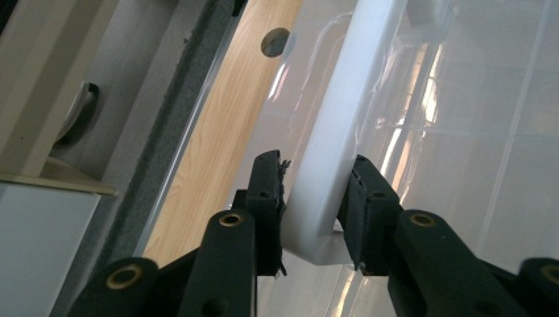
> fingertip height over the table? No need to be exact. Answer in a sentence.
The tips are 8 in up.
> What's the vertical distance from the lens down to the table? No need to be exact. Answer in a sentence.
The camera is at 12 in.
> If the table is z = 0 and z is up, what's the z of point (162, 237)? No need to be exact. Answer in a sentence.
It's 0 in up.
